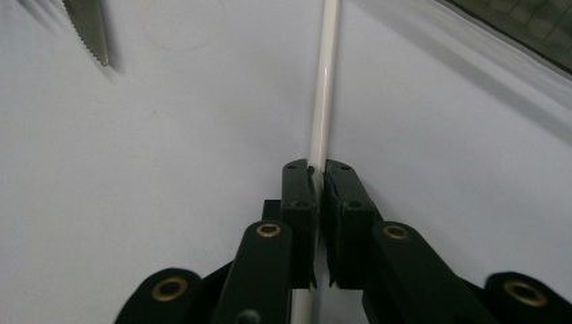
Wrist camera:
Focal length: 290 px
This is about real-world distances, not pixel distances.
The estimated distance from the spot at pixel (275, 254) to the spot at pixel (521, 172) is 11 cm.
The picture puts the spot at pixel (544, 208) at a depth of 11 cm.
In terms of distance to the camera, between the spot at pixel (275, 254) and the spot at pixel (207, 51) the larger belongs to the spot at pixel (207, 51).
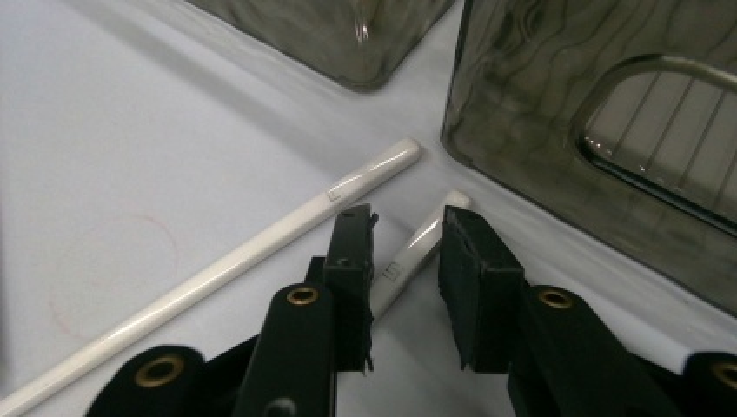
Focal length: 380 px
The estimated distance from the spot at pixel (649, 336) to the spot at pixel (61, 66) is 22 cm.
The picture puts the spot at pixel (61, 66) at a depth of 15 cm.
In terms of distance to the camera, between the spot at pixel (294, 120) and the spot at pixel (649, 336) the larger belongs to the spot at pixel (294, 120).
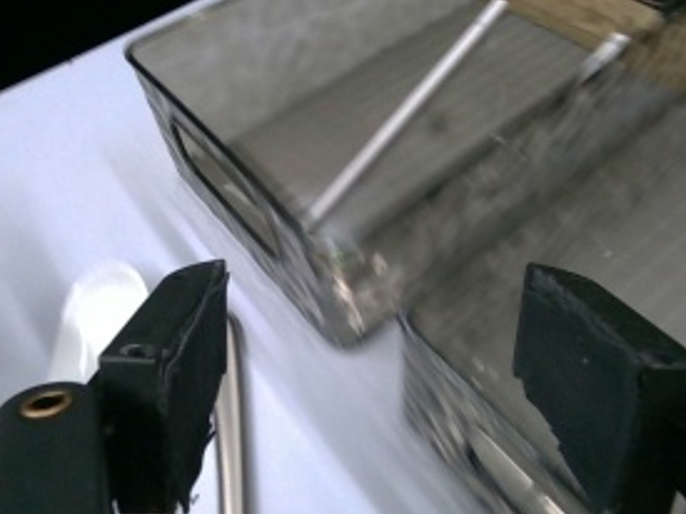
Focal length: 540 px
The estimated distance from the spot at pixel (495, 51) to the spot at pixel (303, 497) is 28 cm.
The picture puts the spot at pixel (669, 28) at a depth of 23 cm.
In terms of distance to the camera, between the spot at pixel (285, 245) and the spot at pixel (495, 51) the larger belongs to the spot at pixel (495, 51).
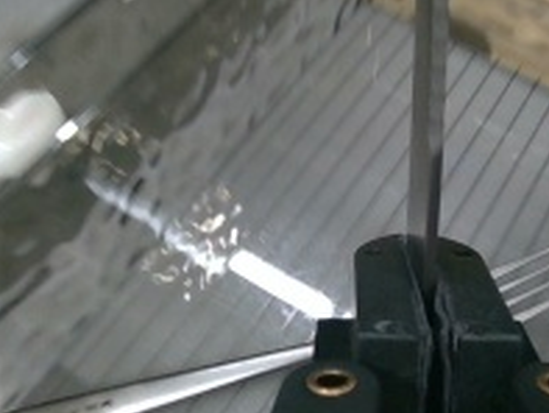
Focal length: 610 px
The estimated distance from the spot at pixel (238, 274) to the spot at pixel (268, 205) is 3 cm.
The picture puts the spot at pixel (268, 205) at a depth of 24 cm.
